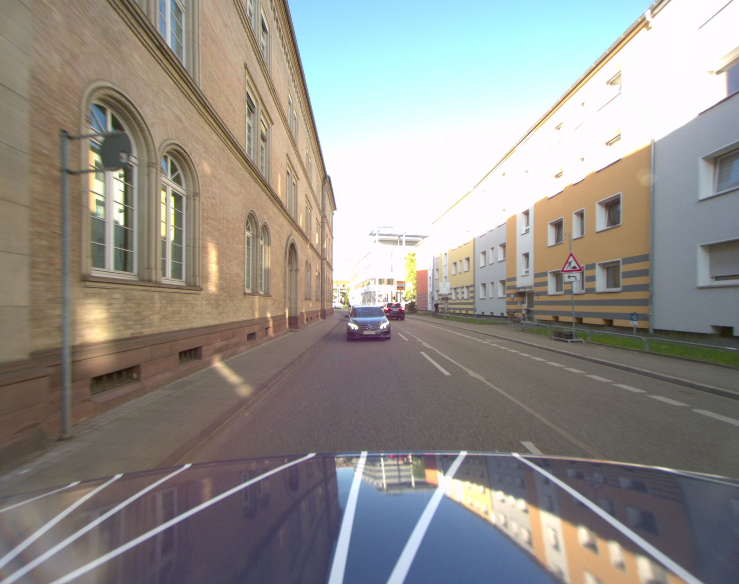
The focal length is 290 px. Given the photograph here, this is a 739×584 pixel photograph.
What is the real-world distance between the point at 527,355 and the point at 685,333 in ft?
17.3

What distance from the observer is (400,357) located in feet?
29.5

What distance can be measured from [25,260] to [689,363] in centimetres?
1264

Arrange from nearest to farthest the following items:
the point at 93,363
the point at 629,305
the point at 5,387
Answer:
the point at 5,387, the point at 93,363, the point at 629,305

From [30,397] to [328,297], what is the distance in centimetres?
2915

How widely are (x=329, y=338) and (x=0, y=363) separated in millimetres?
11920

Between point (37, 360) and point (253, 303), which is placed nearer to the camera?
point (37, 360)

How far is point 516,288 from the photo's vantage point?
2032 centimetres

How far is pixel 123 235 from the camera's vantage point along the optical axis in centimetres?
487

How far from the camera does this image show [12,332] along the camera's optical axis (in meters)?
2.62

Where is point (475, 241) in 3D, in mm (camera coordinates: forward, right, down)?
(27504, 9744, -4592)

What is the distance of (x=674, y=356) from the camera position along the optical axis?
8.39 m

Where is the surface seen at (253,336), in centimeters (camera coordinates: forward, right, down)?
(953, -383, 146)

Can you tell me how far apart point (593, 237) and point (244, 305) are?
603 inches

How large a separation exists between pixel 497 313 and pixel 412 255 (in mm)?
51728

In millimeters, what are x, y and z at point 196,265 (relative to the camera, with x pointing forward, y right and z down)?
(6633, -3934, -586)

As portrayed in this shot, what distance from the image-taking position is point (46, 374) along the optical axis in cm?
318

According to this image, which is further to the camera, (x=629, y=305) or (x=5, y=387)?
(x=629, y=305)

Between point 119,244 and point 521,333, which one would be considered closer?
point 119,244

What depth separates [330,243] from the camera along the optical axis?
34.4m

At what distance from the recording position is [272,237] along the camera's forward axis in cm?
1215

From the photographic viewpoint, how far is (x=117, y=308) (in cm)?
424

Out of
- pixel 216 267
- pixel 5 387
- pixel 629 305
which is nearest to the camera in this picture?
pixel 5 387
